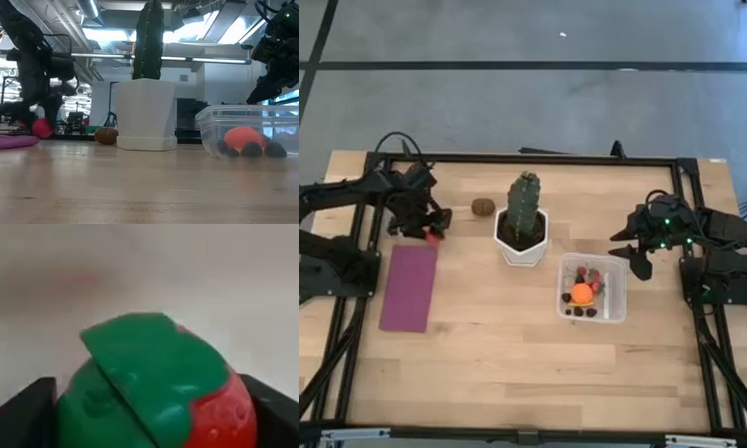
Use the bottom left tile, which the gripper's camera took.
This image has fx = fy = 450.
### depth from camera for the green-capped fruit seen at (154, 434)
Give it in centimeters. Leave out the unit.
8.0

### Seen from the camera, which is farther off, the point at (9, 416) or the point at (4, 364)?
point at (4, 364)

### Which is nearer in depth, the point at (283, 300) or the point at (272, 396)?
point at (272, 396)

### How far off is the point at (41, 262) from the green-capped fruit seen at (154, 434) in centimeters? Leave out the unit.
5.4

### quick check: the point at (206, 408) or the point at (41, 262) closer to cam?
point at (206, 408)

